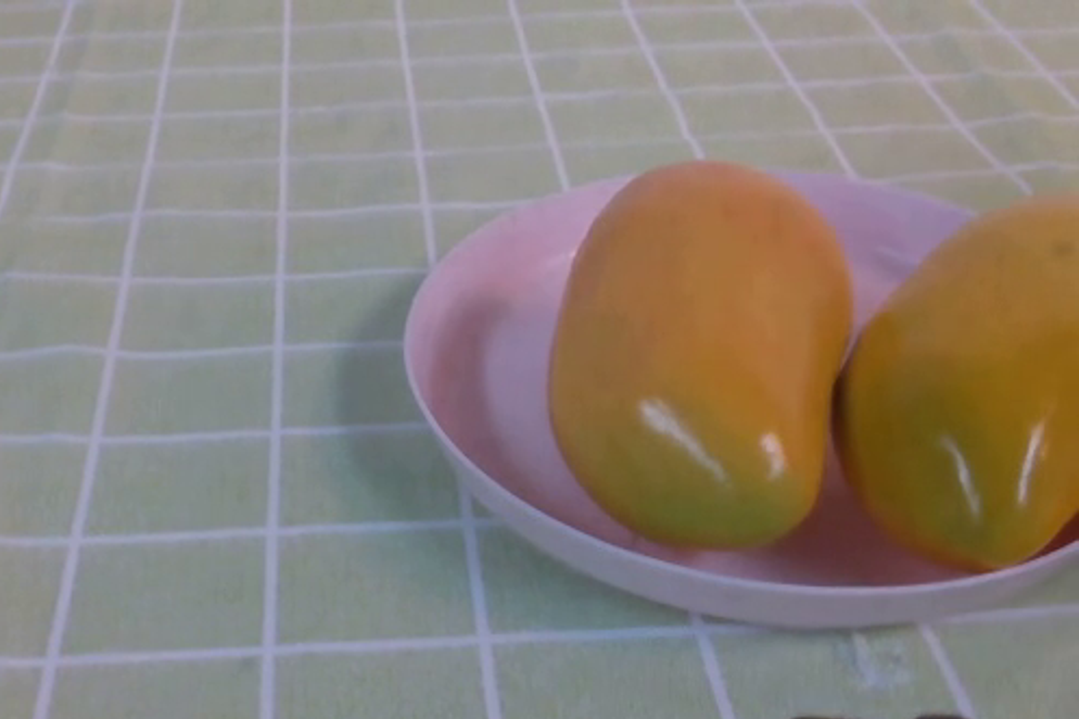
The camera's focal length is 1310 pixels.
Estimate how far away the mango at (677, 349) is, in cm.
28.8
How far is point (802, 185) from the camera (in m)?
0.40
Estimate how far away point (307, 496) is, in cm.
32.9
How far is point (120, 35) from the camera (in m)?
0.56
